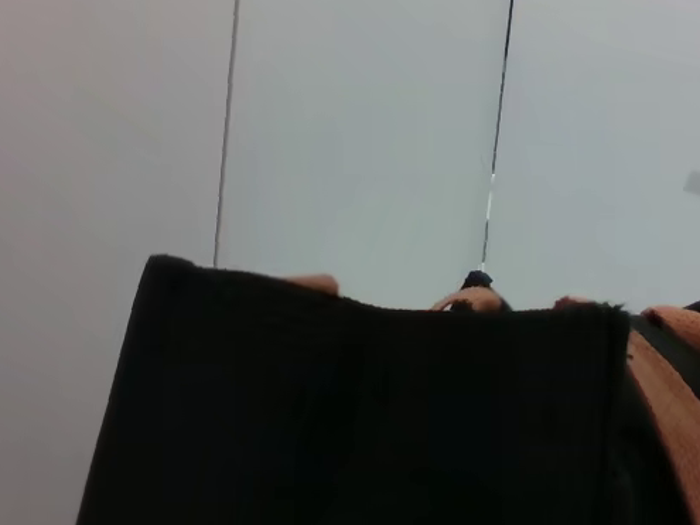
The pale panelled wall seen at (359, 87) is how far from the camera? A rough figure will do. The camera is 67cm from the pale panelled wall seen at (359, 87).
What's the depth of the surface at (106, 347) in this frame? A rough figure will do. Maybe 49cm.
Hey, which is nearer the camera, the surface at (258, 116) or the surface at (17, 111)? Pretty sure it's the surface at (17, 111).
Let me know the depth of the surface at (693, 195). A rough figure will do. Roughly 80cm.
